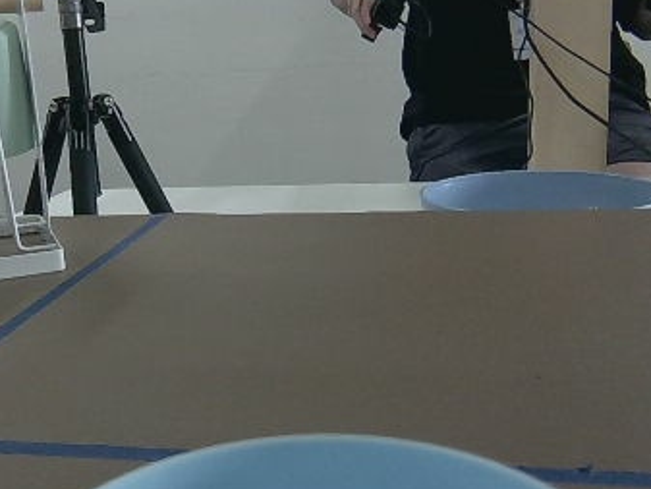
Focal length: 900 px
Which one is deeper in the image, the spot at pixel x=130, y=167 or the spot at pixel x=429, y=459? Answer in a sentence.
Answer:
The farther one is the spot at pixel x=130, y=167.
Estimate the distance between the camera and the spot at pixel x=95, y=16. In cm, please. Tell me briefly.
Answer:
Depth: 94.3 cm.
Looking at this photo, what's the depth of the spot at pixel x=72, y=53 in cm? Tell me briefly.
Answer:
Close to 86.6 cm.
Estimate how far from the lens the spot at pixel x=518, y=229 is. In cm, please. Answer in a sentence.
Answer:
I'd say 62.6 cm.
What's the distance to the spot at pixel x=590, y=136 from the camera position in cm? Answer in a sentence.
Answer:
The camera is 122.8 cm from the spot at pixel x=590, y=136.
